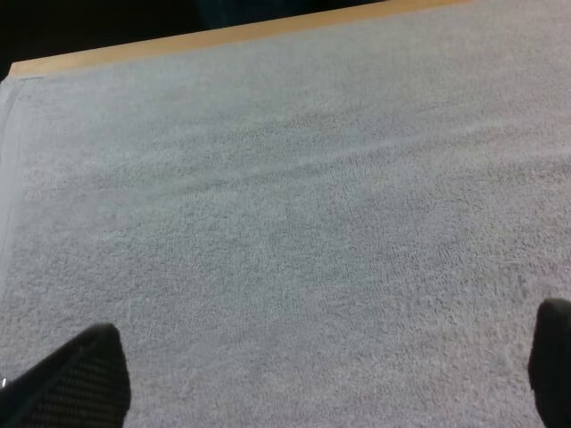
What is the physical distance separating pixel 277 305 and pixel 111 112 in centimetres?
30.7

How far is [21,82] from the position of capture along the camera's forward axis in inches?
24.49

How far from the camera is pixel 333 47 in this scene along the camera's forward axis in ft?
2.033

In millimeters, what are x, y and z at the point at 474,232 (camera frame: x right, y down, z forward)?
(133, 6, 410)

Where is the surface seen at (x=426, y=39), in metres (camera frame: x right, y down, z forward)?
(0.146, -0.208, 0.616)

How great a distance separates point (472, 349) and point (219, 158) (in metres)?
0.275

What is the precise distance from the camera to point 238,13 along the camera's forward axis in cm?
73.2

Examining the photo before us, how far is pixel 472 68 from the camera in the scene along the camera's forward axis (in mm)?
568

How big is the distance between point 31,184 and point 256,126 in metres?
0.212

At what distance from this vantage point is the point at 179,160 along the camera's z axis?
1.639 ft

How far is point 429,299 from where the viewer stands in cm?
37.2

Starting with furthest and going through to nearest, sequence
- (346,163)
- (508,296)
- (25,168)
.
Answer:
(25,168) → (346,163) → (508,296)

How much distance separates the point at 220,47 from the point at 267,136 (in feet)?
0.612

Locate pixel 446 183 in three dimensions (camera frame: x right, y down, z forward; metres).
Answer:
(0.124, -0.033, 0.450)

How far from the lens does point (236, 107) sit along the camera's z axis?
55.2cm

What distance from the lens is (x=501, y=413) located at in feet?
1.030

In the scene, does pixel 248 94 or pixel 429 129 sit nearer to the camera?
pixel 429 129

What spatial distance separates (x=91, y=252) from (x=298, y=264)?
165mm

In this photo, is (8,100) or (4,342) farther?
(8,100)

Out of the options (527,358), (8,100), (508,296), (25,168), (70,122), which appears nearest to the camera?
(527,358)

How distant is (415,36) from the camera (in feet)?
2.046

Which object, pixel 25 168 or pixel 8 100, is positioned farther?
pixel 8 100

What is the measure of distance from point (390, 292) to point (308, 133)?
0.197m
